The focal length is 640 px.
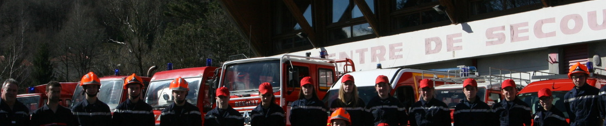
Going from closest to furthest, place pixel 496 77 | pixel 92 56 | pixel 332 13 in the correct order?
pixel 496 77, pixel 332 13, pixel 92 56

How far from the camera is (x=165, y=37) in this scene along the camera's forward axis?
127 feet

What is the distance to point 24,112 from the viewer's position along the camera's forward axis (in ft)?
26.6

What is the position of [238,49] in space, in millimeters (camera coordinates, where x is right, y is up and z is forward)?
(-3399, 701, 34107)

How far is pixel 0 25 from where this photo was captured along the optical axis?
202 ft

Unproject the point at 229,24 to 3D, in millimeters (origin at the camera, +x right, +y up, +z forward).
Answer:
(-4143, 2156, 36113)

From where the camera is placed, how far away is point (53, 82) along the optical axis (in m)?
8.14

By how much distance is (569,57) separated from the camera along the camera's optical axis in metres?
16.2

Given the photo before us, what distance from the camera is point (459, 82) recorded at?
506 inches

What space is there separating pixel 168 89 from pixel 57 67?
48.4 metres

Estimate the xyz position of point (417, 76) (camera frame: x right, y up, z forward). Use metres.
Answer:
(2.24, -0.26, 12.40)

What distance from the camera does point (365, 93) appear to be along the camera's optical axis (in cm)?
1158

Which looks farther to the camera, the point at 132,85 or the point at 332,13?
the point at 332,13

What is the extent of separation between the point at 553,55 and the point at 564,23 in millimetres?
1005

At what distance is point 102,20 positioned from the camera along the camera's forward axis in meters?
56.4

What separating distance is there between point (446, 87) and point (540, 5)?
6.66 meters

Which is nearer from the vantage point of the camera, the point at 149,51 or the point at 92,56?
the point at 149,51

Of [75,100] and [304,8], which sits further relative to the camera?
[304,8]

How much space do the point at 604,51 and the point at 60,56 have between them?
5010cm

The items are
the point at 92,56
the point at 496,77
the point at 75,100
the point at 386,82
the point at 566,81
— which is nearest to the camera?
the point at 386,82

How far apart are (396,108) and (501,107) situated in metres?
1.39

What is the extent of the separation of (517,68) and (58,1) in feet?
207

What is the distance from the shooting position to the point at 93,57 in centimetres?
5358
